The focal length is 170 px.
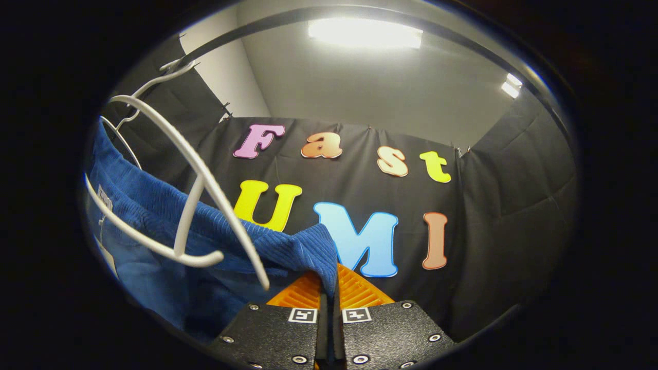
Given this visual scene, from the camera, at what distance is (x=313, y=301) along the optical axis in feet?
0.258

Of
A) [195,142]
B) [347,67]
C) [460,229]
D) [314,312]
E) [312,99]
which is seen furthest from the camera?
[312,99]

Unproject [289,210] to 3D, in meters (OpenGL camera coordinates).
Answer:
(-0.177, -0.110, -0.699)

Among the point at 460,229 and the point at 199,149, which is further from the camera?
the point at 199,149

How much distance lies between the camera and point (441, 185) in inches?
28.24

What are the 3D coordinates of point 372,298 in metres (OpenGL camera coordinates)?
(0.026, -0.076, -0.077)

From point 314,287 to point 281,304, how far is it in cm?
3.1

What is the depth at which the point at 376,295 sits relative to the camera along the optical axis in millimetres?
79

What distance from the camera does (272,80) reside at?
5.124 ft

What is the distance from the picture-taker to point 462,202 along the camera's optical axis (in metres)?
0.650

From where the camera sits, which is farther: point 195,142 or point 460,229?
point 195,142

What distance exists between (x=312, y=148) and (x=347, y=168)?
246 millimetres

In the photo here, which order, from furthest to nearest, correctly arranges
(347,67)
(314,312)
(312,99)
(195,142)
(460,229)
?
(312,99) → (347,67) → (195,142) → (460,229) → (314,312)

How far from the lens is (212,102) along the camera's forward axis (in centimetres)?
88.3

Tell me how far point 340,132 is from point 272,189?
555mm

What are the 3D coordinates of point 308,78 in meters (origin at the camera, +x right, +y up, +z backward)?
(-0.253, 1.473, -1.529)

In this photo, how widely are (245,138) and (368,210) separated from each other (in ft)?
2.909

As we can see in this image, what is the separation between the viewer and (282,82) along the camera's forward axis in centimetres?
160.0

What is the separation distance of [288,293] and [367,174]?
0.731 metres

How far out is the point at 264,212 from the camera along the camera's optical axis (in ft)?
2.339

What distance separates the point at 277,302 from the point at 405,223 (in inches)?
25.37

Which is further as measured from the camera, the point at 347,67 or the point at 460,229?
the point at 347,67

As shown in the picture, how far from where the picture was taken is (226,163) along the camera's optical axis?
2.726 feet
